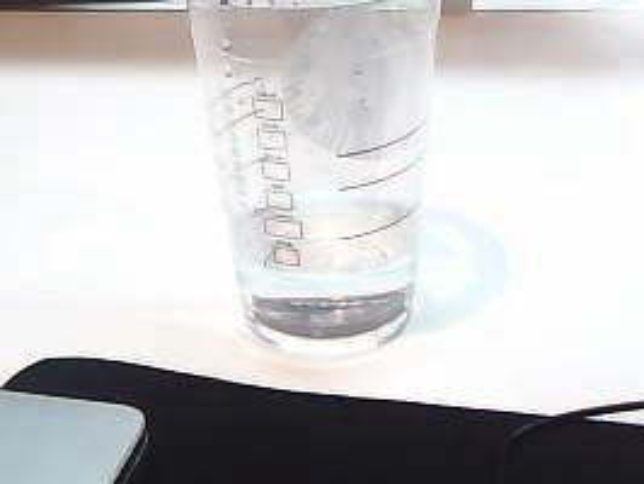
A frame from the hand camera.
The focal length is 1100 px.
Depth of the point at (x=478, y=90) from the viewer? Tell me briefly.
From where the picture was taken, the point at (x=478, y=90) is about 24 in away.

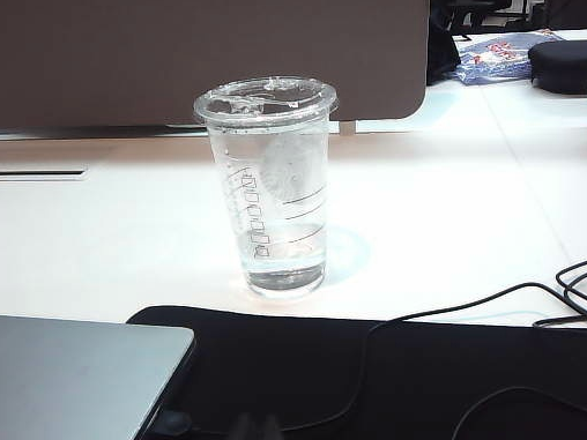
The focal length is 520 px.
Depth of the point at (x=81, y=64) from the viewer? Tell me briefly.
From where the picture was taken, the point at (x=81, y=64) is about 29 in away.

